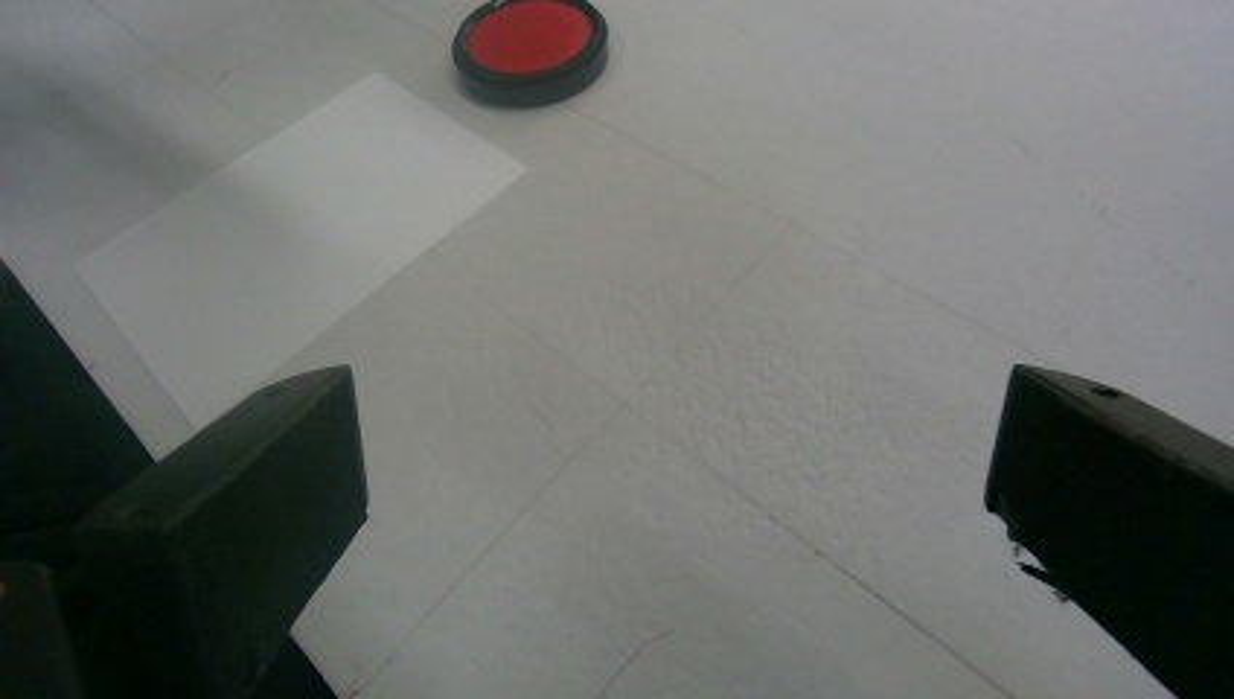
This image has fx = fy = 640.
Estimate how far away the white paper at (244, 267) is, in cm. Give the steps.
Actual size ≈ 14.6 cm
Endpoints: (136, 349), (446, 117)
Size in the image = √((446 − 136)² + (349 − 117)²) = 387 px
Distance from the camera = focal length × actual size ÷ size in the image = 640 × 14.6 ÷ 387 = 24.1 cm
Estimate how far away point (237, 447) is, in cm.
6.7
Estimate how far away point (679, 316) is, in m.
0.209
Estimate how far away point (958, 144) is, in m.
0.239
